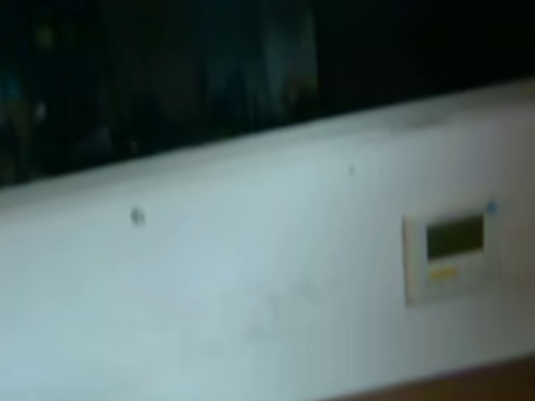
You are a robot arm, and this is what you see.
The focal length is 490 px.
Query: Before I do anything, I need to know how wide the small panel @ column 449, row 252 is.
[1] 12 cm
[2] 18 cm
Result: 1
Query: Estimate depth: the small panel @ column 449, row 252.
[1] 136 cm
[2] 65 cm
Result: 2
